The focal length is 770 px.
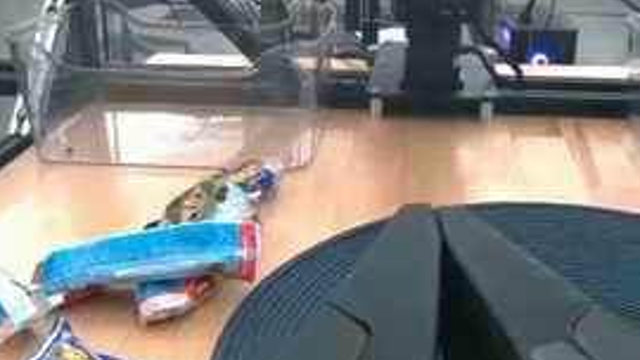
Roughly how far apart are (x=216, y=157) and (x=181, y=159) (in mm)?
29

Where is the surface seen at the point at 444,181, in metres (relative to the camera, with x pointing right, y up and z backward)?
(0.100, 0.000, -0.604)

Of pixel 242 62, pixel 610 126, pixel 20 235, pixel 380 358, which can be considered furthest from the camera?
pixel 242 62

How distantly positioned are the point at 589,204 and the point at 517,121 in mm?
187

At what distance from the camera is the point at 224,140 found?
0.684m

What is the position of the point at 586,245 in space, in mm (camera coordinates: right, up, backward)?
(177, -43, -500)

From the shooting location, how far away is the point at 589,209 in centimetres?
54.5

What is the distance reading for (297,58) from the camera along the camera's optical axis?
2.343 ft

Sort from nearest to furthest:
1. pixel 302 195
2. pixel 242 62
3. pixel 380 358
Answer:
pixel 380 358
pixel 302 195
pixel 242 62

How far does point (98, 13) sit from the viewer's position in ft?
2.556

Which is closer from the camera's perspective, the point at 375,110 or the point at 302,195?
the point at 302,195

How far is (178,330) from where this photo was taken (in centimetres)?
43.1

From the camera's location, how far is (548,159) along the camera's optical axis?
64.1 cm

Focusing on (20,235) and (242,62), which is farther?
(242,62)

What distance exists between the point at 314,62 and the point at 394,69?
102mm

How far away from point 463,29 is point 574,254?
0.332 m

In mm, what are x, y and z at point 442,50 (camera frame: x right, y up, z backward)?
(121, 128, -736)

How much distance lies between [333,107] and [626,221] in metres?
0.336

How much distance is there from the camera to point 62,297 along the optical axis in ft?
1.439

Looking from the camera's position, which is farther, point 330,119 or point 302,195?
point 330,119

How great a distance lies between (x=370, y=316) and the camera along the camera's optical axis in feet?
0.229

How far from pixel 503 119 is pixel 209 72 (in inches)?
11.56

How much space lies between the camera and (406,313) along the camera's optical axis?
7.0 centimetres
